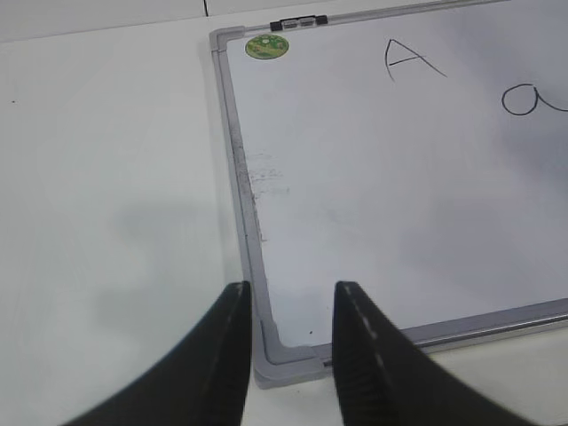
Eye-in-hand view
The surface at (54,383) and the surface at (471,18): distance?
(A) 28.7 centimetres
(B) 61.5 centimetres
B
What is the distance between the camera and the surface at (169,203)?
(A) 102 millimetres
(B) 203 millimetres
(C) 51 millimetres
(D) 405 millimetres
D
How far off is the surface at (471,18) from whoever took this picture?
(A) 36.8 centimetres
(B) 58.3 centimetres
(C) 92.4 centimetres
B
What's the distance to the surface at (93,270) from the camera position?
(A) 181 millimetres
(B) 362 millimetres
B
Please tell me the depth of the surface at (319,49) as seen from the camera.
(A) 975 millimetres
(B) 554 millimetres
B
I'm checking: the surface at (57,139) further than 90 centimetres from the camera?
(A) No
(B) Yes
A
